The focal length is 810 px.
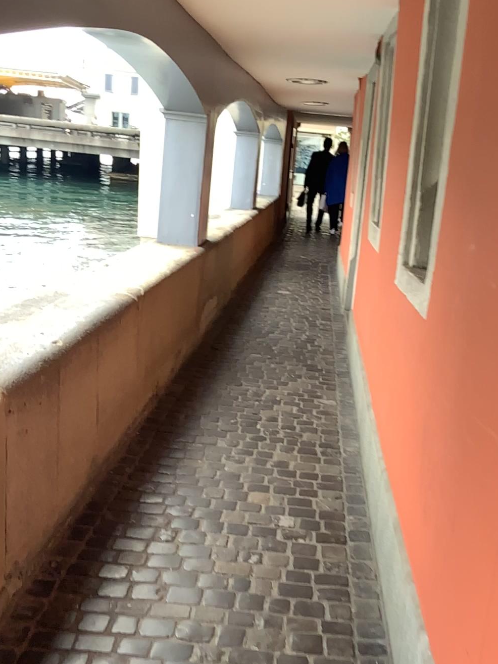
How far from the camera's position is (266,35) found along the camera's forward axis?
468 cm

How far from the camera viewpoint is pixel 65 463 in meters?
2.86

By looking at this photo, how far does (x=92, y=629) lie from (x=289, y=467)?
1412 mm

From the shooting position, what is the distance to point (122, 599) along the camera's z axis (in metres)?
2.43

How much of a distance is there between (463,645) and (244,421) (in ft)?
8.73

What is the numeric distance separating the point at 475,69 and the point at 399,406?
1.10 m

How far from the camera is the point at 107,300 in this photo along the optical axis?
3.52m

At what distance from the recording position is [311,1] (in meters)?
3.76

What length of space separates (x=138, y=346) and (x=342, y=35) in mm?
2186

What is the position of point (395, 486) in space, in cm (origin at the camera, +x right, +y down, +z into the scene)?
(43, 45, 234)

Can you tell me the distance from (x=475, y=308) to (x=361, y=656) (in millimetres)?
1137

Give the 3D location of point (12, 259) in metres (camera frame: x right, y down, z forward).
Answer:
(-1.18, -0.36, 4.11)

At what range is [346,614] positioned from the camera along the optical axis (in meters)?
2.43

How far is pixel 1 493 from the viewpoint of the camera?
2.22 metres

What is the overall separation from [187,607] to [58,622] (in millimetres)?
377

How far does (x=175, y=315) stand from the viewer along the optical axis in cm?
474

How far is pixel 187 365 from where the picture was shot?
494 cm

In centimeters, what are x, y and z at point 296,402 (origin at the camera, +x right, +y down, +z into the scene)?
(26, 39, 439)
